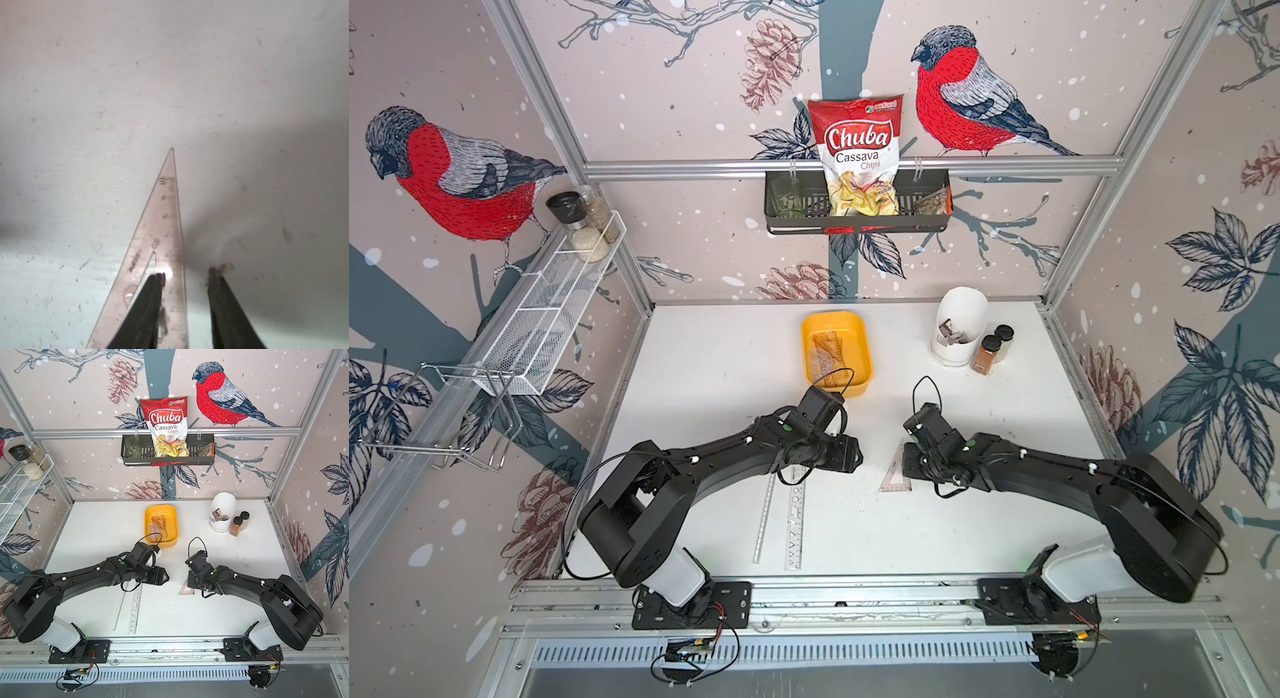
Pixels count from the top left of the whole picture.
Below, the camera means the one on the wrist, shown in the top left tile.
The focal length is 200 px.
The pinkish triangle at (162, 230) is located 3.0 centimeters from the end effector's fingertips.
